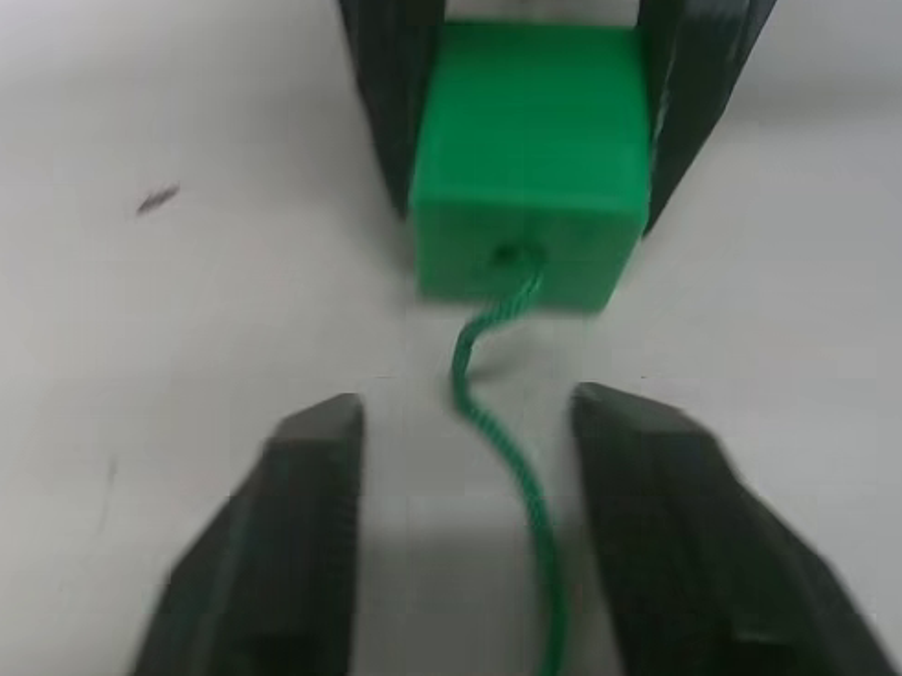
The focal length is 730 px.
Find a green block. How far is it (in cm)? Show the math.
Location: (535, 142)
Edges: (525, 271), (539, 27)
Apparent size = √((539 - 525)² + (271 - 27)²) = 244 px
Physical size ≈ 3.2 cm
Depth = focal length · physical size / apparent size = 730 · 3.2 / 244 = 9.6 cm
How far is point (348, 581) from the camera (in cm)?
7.8
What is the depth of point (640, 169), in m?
0.086
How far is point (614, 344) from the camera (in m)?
0.106
